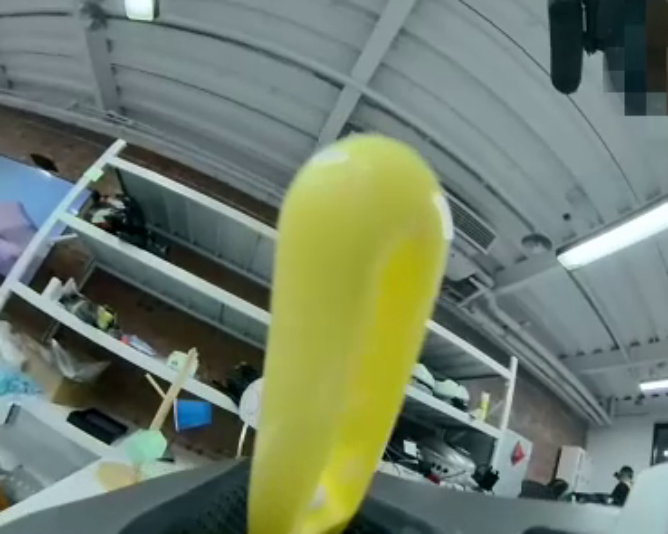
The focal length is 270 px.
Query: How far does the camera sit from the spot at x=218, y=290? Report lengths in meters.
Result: 1.169 meters
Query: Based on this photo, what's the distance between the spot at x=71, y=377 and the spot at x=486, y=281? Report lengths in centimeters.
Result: 301.6 centimeters
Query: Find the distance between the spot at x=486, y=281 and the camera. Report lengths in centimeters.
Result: 243.0 centimeters
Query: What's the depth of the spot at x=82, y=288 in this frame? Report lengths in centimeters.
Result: 137.0 centimeters
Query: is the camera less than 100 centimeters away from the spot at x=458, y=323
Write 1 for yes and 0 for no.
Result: 0
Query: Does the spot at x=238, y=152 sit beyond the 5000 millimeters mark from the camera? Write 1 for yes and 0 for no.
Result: 0
